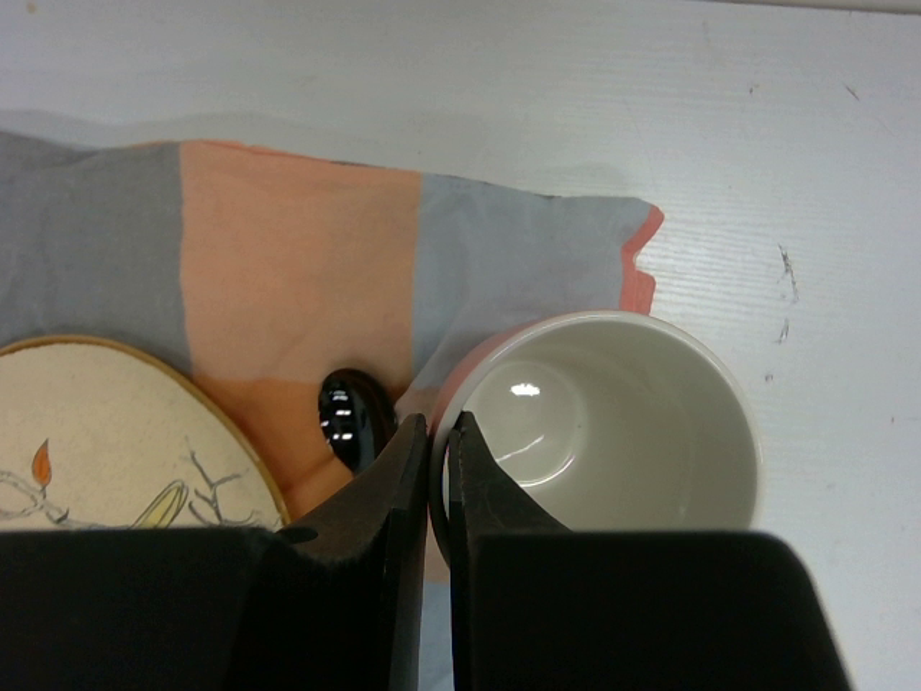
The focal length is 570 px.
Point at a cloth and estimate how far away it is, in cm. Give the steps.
Position in the image: (264, 269)
Edges: (287, 502), (334, 162)
Size in the image = √((334 − 287)² + (502 − 162)²) = 343 px
True size ≈ 15.3 cm
Distance from the camera = focal length × true size ÷ size in the image = 570 × 15.3 ÷ 343 = 25.4 cm
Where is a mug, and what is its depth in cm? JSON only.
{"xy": [612, 416], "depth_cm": 19.3}
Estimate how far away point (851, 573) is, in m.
0.275
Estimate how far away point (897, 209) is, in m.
0.265
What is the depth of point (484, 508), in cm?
8.3
